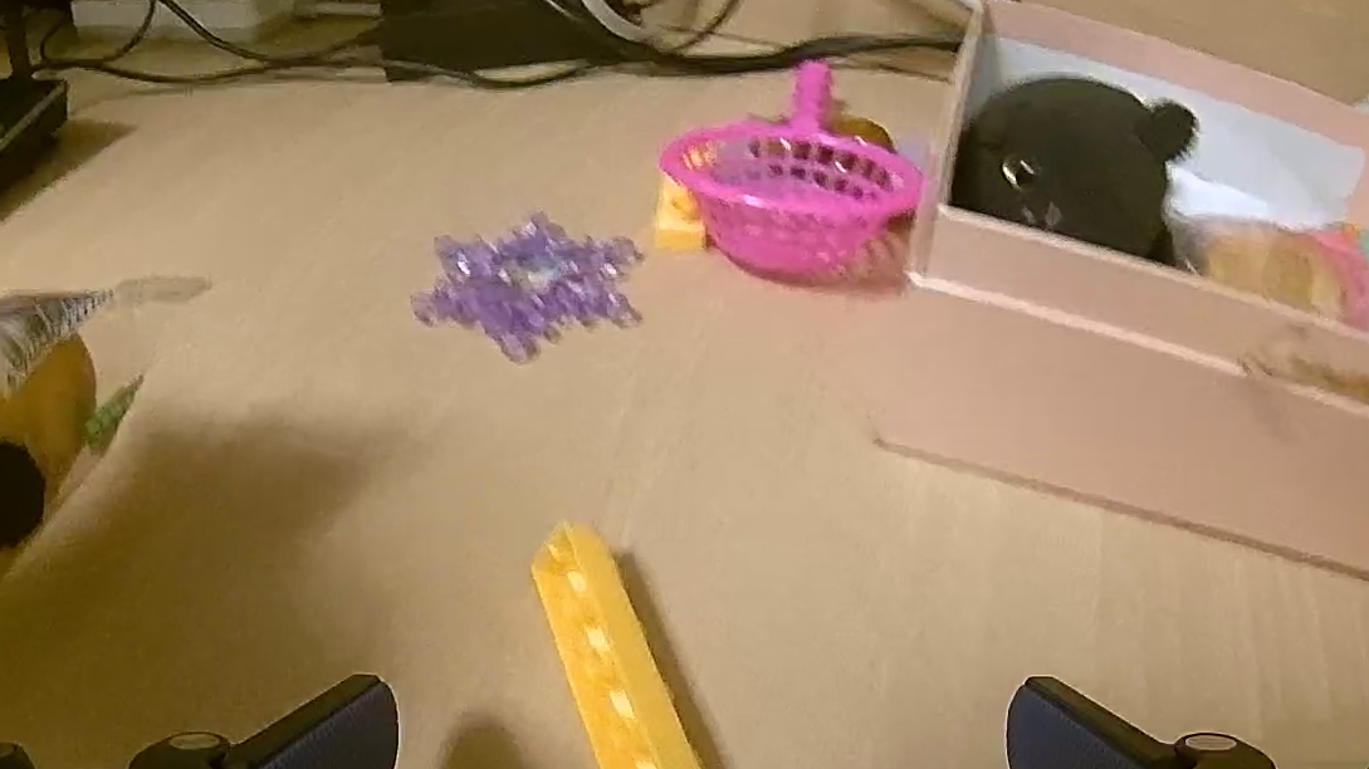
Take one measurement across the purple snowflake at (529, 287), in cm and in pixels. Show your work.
True span ~ 7.0 cm
Endpoints: (417, 317), (641, 258)
Span in pixels = sqrt((641 - 417)**2 + (317 - 258)**2) = 232 px
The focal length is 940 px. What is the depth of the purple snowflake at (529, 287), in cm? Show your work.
Depth = focal length * true span / span in pixels = 940 * 7.0 / 232 = 28.4 cm
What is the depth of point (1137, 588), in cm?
20.1
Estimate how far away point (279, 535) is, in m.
0.20
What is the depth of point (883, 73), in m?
0.40
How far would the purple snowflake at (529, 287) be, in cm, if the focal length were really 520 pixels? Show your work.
Depth = focal length * true span / span in pixels = 520 * 7.0 / 232 = 15.7 cm
